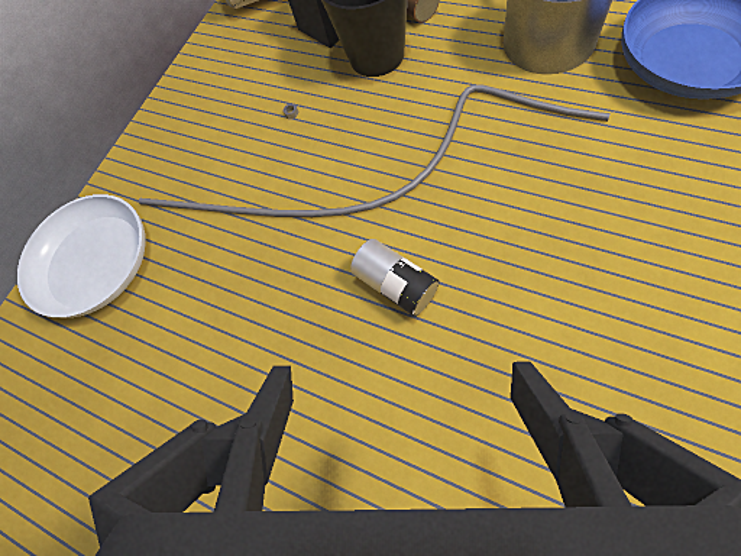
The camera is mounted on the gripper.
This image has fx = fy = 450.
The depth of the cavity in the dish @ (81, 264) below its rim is 1.8 centimeters.
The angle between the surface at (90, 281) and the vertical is 90 deg.
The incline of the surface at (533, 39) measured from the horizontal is 89 deg.
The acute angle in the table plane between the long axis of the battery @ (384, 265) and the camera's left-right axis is 39 deg.
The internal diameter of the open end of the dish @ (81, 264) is 11.6 centimeters.
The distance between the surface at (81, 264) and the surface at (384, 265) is 29.1 centimeters.
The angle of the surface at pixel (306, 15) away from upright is 0 deg.
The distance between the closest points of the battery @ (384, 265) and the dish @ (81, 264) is 19.0 centimeters.
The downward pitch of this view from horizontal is 66 deg.
